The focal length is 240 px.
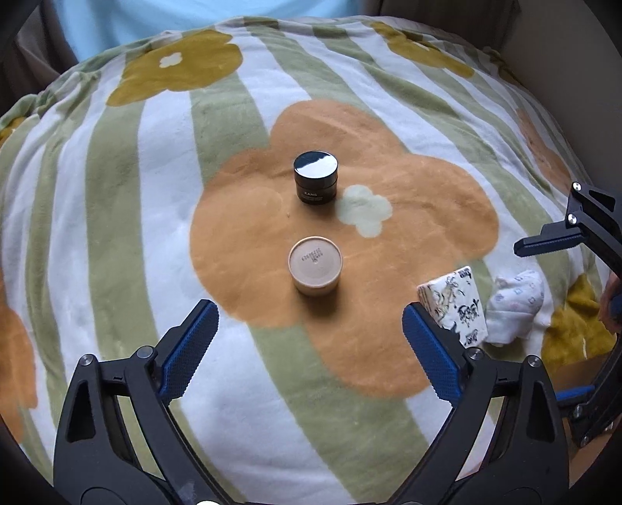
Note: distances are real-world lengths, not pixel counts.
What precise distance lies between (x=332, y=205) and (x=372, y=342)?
0.358ft

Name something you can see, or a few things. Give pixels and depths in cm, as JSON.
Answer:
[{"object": "black cream jar", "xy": [315, 177], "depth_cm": 17.4}, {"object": "flowered blanket", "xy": [117, 186], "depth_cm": 17.6}, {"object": "tan paper tub", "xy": [315, 270], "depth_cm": 14.3}]

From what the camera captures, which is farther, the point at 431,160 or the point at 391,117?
the point at 391,117

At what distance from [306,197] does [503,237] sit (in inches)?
7.80

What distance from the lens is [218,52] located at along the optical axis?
29.0cm

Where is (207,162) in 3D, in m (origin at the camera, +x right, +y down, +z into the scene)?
(-0.097, -0.069, 0.201)

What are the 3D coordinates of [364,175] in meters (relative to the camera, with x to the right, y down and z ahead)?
(0.047, -0.055, 0.207)

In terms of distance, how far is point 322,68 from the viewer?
293 millimetres

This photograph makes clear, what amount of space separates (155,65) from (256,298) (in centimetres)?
43.3

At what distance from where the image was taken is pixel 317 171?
17.7 centimetres

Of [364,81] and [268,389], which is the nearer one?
[268,389]

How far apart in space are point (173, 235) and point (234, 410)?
0.138 m

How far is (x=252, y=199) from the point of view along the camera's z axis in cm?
19.2

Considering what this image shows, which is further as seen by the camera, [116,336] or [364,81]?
[364,81]

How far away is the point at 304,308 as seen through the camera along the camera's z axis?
0.502 ft

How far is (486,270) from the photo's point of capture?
0.574 ft

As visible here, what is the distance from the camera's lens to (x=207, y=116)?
0.218 m

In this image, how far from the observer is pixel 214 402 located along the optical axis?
0.116 metres
